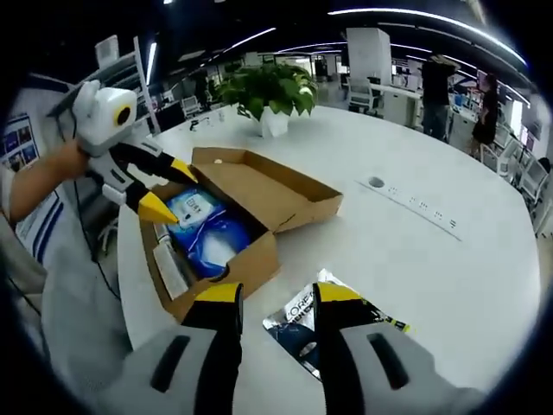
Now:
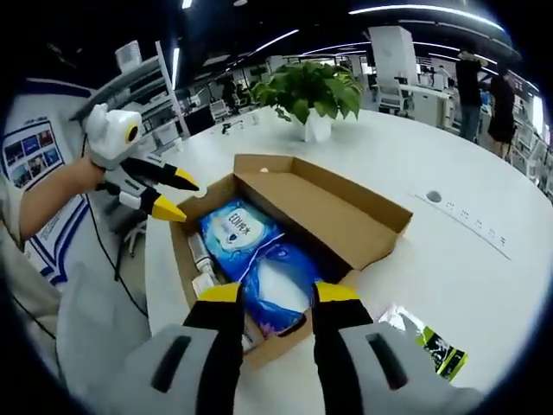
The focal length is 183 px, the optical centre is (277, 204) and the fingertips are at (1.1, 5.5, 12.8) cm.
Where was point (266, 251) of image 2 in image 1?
[212, 225]
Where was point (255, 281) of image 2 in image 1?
[200, 247]
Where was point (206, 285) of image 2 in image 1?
[163, 252]
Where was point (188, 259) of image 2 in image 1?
[152, 236]
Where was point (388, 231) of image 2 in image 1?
[308, 203]
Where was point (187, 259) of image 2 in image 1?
[151, 237]
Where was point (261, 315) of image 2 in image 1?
[202, 271]
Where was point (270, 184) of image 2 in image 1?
[221, 172]
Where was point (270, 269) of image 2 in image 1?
[213, 238]
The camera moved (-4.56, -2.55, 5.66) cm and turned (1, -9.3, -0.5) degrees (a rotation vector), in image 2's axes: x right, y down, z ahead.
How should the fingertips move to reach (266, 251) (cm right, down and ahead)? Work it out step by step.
In image 1: (212, 225)
Lens distortion: small
Without the rotation = (212, 225) rotated by (-1, 9.3, 0.5) degrees = (244, 227)
Shift in y = 227 - 251 = -24 px
Pixels from centre = 227 - 204 = 23 px
Depth = (focal length * move down - pixels from centre * move ahead) / shift = (183 * (-2.55) - 23 * 5.66) / (-24) = (-466.65 - 130.18) / (-24) = -596.83 / (-24) = 24.9 cm
Right of the camera = (x - centre x) * depth / focal length = (266 - 277) * 24.9 / 183 = -1.5 cm
Down from the camera = (y - centre y) * depth / focal length = (251 - 204) * 24.9 / 183 = 6.4 cm
From the fingertips = (right, down, depth) - fingertips = (-1.5, 6.4, 24.9) - (1.1, 5.5, 12.8) = (-2.6, 0.9, 12.1) cm
Between the fingers? no
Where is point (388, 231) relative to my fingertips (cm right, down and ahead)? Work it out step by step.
In image 1: (308, 203)
Lens distortion: too large to triangulate
Depth by eye ≈ 23.5 cm
Right of the camera ≈ 16.6 cm
Down from the camera ≈ 4.0 cm
From the fingertips = (right, down, depth) - fingertips = (16.6, 4.0, 23.5) - (1.1, 5.5, 12.8) = (15.5, -1.5, 10.7) cm
Between the fingers? no
